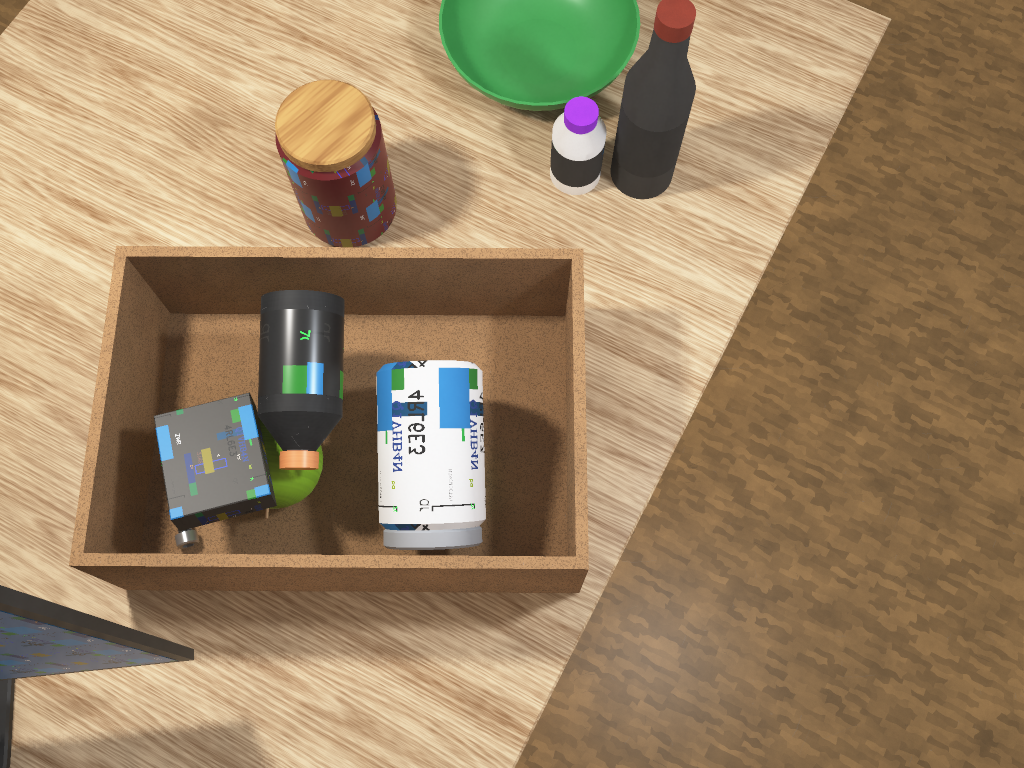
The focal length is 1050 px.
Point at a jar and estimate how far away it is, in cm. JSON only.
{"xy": [431, 454], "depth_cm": 79.6}
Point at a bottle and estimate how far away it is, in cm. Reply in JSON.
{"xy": [655, 106], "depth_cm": 86.5}
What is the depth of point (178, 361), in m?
0.944
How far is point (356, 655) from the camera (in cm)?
86.1
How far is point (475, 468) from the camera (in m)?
0.815
